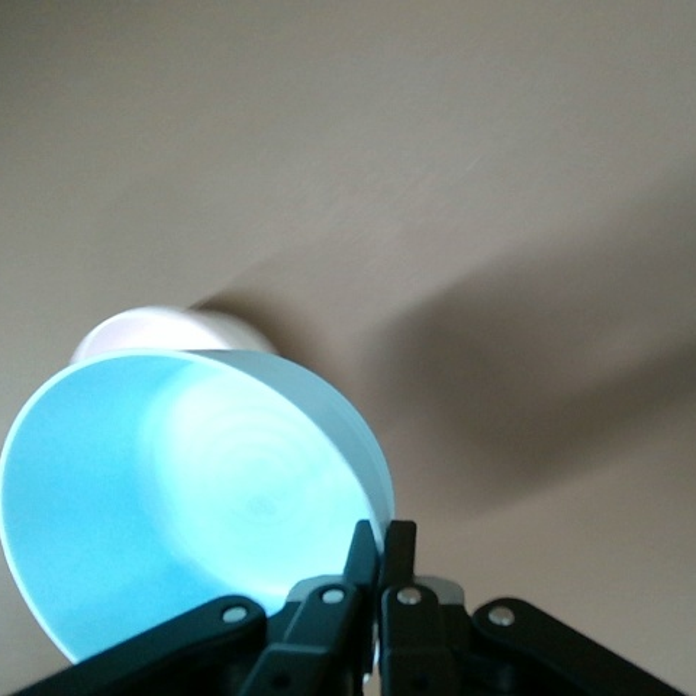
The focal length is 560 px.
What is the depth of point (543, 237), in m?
0.273
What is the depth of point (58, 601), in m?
0.165
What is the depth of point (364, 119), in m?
0.281
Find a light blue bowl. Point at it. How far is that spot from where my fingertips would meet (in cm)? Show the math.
Where the fingertips would meet: at (388, 554), depth: about 16.4 cm
Light blue bowl: at (171, 479), depth: about 20.0 cm
Forward = object depth - fingertip depth = 20.0 - 16.4 = 3.6 cm
Right of the fingertips: about -8.0 cm
Down from the fingertips: about -1.3 cm
Distance = sqrt(forward^2 + right^2 + down^2) = sqrt(3.6^2 + (-8.0)^2 + (-1.3)^2) = 8.9 cm
